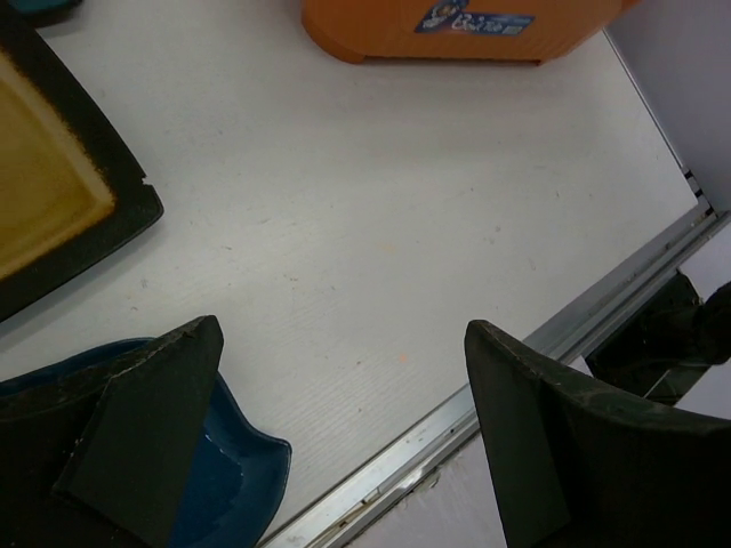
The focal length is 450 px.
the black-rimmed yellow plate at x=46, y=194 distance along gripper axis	15 cm
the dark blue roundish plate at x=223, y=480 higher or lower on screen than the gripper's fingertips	lower
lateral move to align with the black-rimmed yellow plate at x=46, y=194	21 cm left
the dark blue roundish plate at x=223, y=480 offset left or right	8 cm left
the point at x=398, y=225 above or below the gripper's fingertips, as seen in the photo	above
